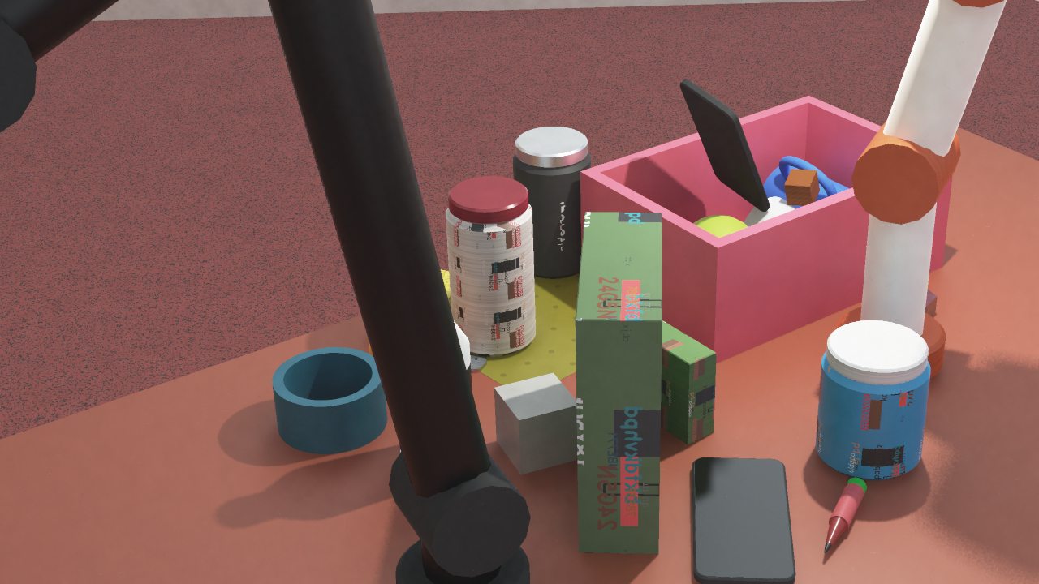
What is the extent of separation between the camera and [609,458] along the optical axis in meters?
1.196

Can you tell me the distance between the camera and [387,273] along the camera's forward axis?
1.010 meters

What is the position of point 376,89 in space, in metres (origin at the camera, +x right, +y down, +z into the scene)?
(-0.084, -0.119, 0.950)

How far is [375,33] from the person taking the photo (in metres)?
0.944

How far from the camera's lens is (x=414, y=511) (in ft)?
3.704

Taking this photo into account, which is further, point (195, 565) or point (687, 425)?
point (687, 425)

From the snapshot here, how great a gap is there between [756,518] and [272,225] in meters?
2.054

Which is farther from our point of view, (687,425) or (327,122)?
(687,425)

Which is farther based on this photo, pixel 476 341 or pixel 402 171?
pixel 476 341

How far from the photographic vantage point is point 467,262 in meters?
1.446

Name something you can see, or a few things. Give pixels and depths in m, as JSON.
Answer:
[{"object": "phone", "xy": [725, 144], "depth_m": 1.523}, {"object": "box", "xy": [619, 382], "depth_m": 1.163}]

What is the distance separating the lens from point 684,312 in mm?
1485

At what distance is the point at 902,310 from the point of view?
1411 mm

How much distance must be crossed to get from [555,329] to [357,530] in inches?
13.46

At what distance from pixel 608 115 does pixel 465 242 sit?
220.2 cm

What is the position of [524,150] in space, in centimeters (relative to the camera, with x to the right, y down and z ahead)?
(0.5, -13.7, 156.4)

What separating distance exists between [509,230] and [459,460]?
0.373 metres

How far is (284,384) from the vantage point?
138.8 centimetres
